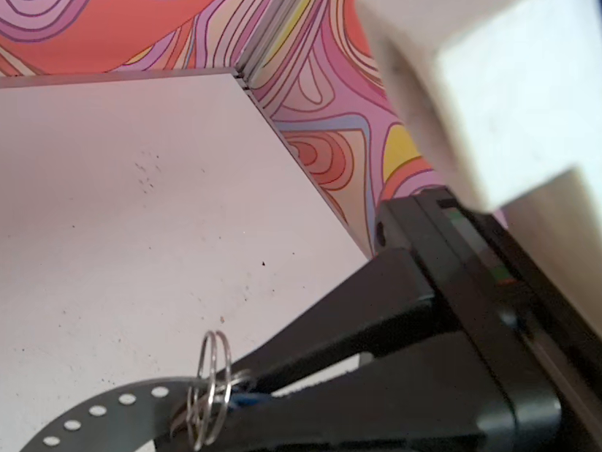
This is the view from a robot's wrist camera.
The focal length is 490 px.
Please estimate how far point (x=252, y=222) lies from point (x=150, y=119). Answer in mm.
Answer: About 212 mm
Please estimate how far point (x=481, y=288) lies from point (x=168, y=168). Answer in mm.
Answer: About 605 mm
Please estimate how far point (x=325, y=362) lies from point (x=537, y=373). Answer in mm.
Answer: About 45 mm
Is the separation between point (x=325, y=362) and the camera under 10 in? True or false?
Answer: True
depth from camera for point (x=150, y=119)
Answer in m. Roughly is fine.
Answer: About 0.71 m
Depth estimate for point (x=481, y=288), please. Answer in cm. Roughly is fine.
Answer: About 12 cm
